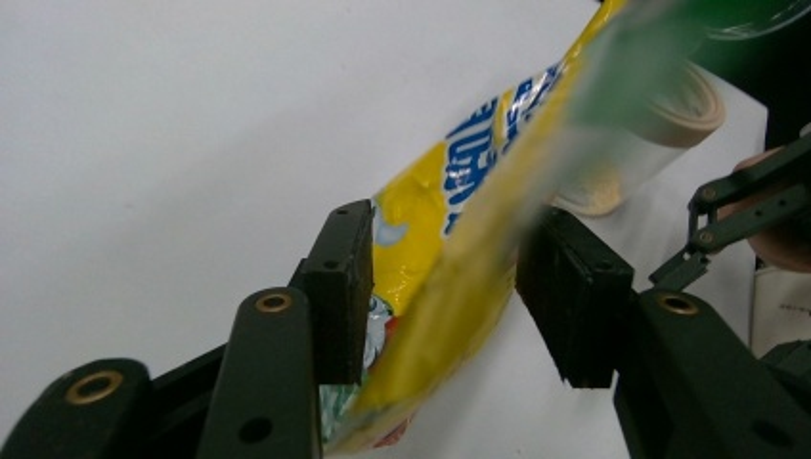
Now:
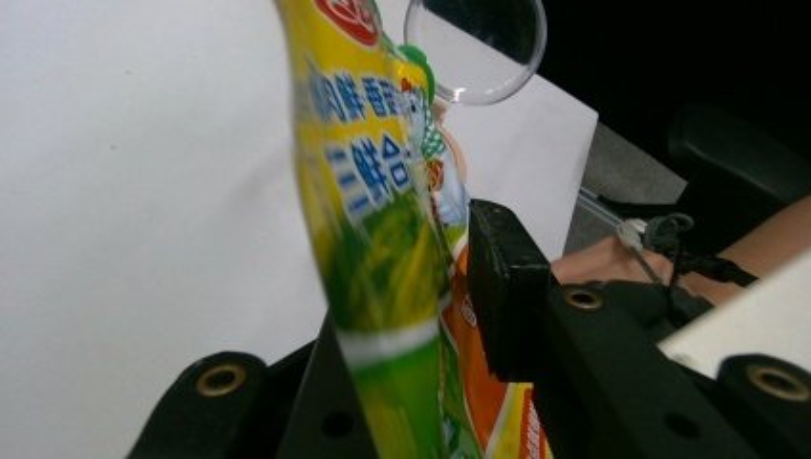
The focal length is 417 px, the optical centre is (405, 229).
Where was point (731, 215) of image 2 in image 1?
out of view
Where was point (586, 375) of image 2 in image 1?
on the gripper
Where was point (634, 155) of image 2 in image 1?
hidden
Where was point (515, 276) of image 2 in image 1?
on the gripper
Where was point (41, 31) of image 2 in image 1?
out of view
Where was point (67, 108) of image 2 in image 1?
[304, 30]
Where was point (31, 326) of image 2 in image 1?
[292, 204]
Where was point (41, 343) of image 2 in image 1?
[301, 221]
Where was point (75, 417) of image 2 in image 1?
hidden
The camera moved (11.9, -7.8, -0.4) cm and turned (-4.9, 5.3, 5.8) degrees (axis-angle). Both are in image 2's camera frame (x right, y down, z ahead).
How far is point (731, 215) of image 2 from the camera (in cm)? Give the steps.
Same point in image 1: out of view, so can't triangulate
Estimated depth ≈ 37.5 cm
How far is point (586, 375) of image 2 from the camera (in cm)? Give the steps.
Same point in image 1: it moves with the camera, so can't triangulate
Estimated depth ≈ 5.8 cm
